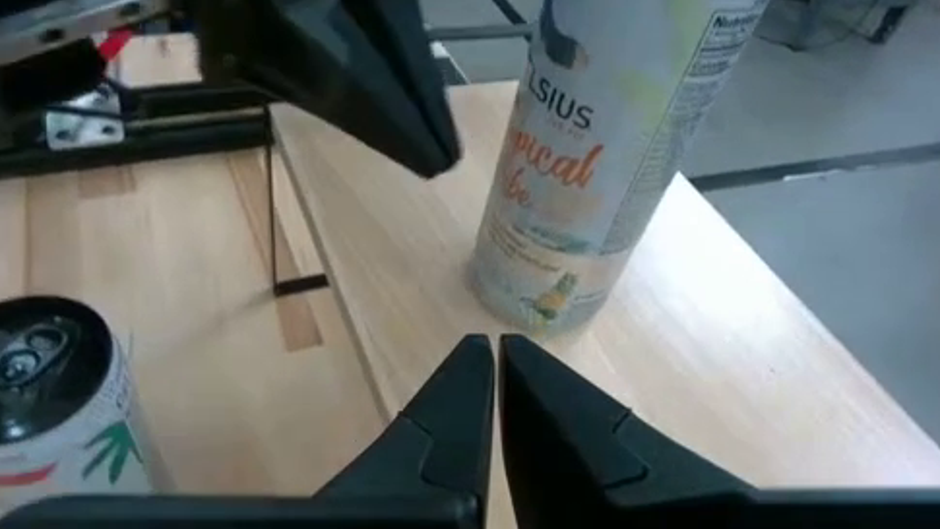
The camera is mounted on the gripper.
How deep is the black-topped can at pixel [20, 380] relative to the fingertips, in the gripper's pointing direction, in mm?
71
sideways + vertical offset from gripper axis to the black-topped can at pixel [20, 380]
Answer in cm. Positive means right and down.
(-14.1, 4.7)
